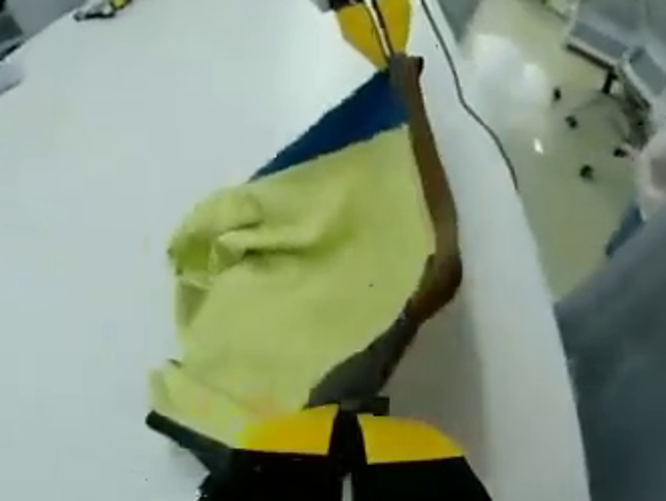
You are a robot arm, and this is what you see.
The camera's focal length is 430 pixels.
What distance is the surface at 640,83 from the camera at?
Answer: roughly 47.9 in
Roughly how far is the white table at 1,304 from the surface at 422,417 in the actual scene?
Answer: roughly 16.0 in
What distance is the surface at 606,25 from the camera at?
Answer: roughly 60.9 in
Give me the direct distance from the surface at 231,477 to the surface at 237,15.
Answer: roughly 39.8 in
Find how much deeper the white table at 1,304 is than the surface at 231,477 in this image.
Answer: roughly 10.2 in
